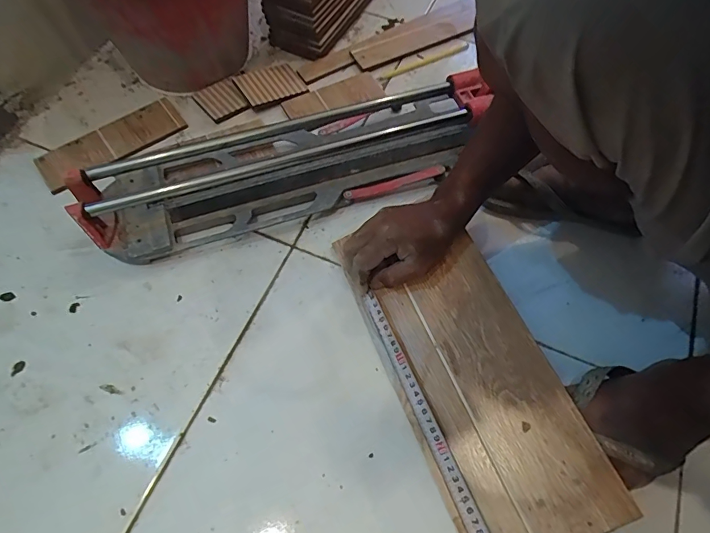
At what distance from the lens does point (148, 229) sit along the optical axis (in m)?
0.553

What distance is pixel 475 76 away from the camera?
600 millimetres

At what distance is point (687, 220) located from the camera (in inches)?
13.41

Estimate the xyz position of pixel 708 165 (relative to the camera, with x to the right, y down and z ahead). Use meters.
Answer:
(0.238, -0.068, 0.292)

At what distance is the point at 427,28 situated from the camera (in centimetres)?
78.2

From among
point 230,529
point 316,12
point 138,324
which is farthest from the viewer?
point 316,12

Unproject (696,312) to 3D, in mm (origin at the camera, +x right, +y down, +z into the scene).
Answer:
(426, 58, 541)

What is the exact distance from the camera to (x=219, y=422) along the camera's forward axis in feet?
1.563

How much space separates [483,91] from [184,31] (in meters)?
0.419

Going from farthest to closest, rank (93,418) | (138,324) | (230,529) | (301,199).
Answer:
(301,199) → (138,324) → (93,418) → (230,529)

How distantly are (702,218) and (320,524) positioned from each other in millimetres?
433

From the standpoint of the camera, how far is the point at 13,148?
65.3 cm

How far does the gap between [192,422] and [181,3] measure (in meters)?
0.513

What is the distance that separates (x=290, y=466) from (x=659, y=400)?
37.2 cm

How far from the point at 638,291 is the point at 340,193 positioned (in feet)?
1.321

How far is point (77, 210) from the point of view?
1.617ft

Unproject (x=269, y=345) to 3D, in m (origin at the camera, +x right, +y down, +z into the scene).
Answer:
(-0.102, 0.095, 0.517)

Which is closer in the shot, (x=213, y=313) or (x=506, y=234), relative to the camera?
(x=213, y=313)

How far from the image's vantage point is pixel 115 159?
628 mm

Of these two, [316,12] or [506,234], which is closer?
[506,234]

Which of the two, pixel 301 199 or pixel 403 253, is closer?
pixel 403 253

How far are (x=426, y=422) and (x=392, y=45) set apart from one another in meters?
0.627

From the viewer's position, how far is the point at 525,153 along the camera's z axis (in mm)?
473
